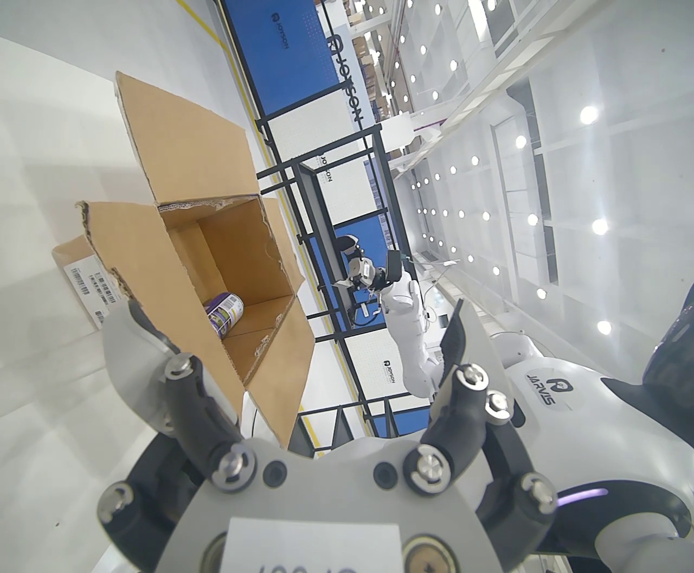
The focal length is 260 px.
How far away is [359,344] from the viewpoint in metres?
3.526

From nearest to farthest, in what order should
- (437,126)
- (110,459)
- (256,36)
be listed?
(110,459)
(256,36)
(437,126)

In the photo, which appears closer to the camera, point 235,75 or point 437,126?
point 235,75

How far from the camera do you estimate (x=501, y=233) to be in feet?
15.734

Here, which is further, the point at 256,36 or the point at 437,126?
the point at 437,126

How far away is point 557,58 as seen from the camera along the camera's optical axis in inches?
126.52

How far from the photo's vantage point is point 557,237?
416.5 cm

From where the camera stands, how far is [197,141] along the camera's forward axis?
331mm

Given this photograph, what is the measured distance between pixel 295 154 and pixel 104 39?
79.91 inches

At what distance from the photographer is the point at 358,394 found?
3.755m

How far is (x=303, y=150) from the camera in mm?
2984

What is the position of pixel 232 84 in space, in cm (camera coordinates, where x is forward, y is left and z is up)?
(256.7, 101.7, 212.9)

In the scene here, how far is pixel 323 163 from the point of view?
2.964m

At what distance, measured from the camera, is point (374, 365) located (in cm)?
361.2

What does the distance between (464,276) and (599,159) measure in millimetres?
3166

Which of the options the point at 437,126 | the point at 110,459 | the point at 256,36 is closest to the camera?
the point at 110,459

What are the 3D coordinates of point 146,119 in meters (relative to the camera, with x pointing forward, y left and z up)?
(0.246, 0.186, 0.172)

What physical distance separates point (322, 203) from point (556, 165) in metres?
4.547

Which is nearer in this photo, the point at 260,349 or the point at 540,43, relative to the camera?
the point at 260,349

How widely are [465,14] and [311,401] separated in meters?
5.707

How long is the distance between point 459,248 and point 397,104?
338.5cm

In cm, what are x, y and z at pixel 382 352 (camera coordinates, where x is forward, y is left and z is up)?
(353.4, -69.2, -84.0)

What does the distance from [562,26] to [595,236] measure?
9.311 ft
